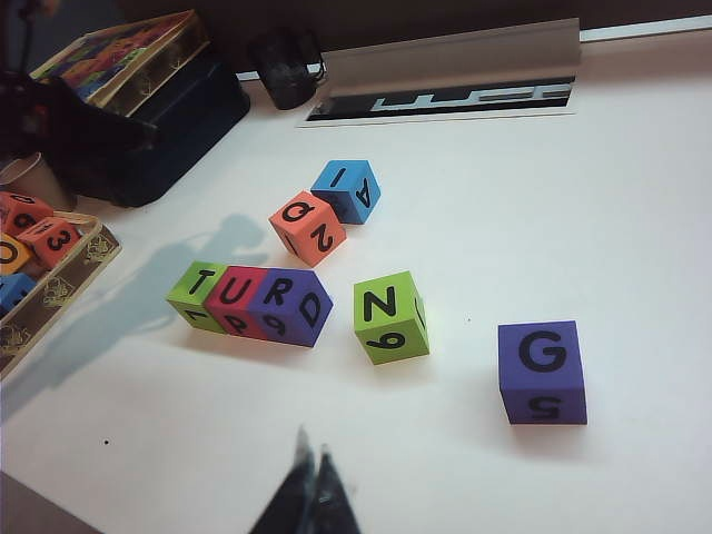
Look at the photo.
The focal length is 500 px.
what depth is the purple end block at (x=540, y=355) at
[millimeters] About 330 mm from the camera.
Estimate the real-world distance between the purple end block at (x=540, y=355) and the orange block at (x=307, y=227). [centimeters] Estimated: 26.8 cm.
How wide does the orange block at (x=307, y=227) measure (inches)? Close to 2.6 in.
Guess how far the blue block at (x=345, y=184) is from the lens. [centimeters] Somewhere near 53.4 cm.
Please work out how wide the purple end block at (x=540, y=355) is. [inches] Around 1.9 in across.
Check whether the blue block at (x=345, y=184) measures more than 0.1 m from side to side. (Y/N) N
